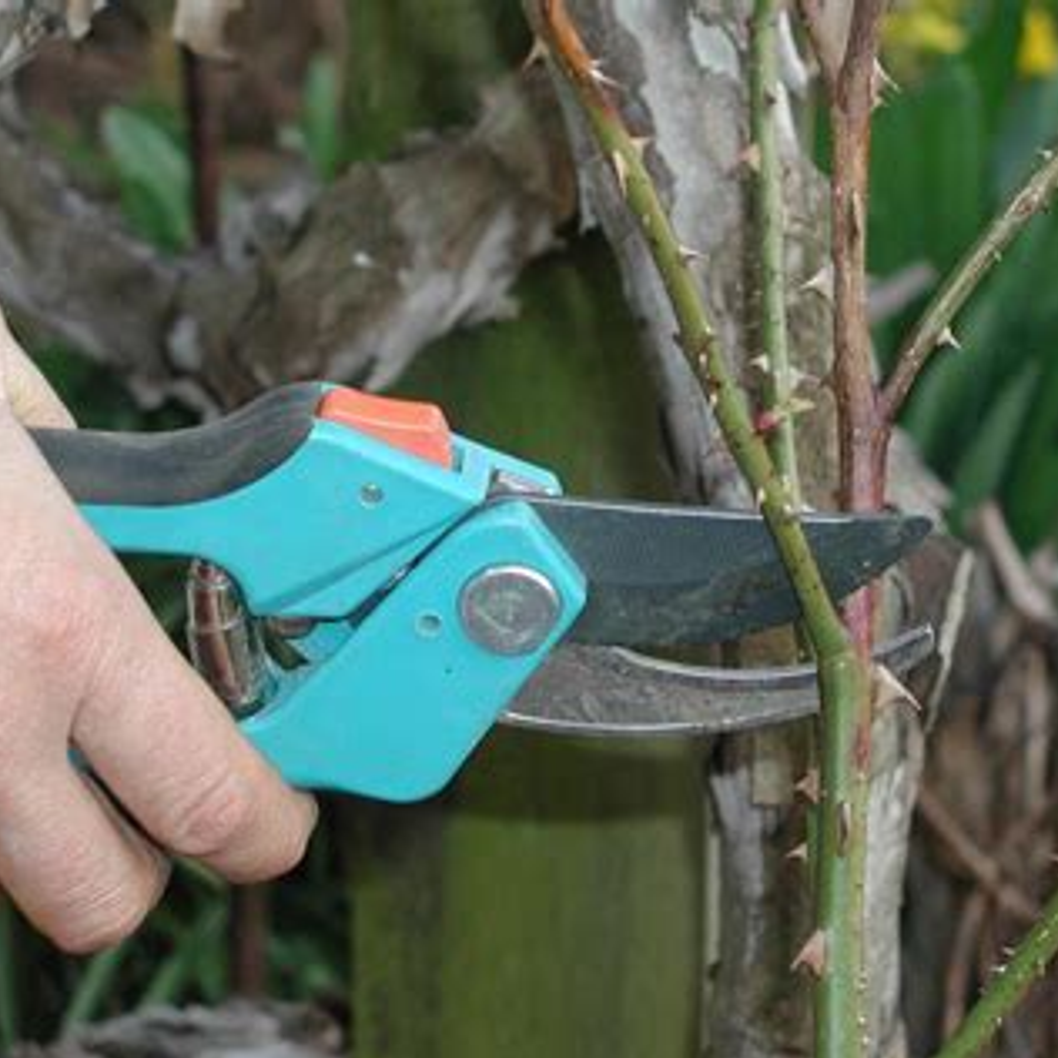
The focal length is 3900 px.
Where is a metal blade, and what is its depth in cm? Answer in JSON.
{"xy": [674, 691], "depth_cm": 51.4}
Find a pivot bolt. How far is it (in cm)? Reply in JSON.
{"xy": [510, 611], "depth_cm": 49.2}
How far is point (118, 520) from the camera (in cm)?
48.4
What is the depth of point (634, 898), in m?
0.63
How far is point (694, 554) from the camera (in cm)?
49.4
